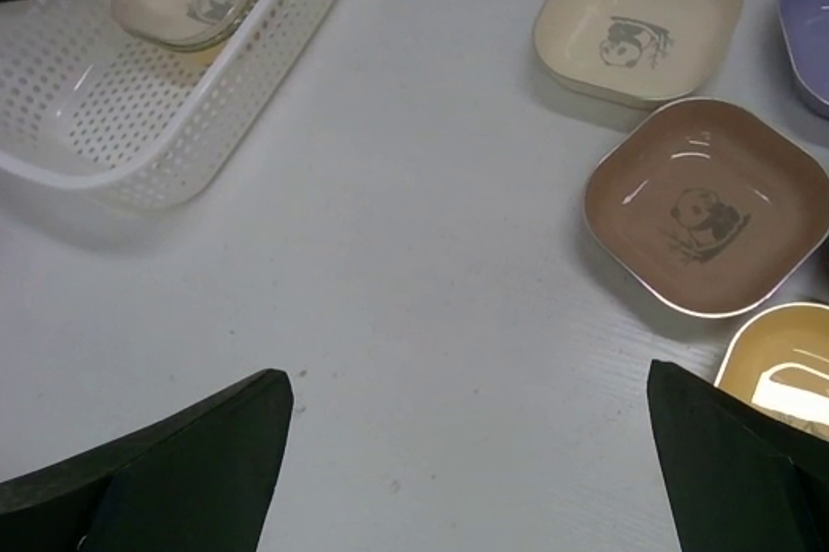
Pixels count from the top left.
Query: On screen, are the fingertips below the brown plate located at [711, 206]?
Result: yes
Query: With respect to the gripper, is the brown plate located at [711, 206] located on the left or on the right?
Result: right
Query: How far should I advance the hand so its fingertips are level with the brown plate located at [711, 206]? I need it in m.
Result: 0.253 m
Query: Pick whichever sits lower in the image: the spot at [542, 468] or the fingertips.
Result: the spot at [542, 468]
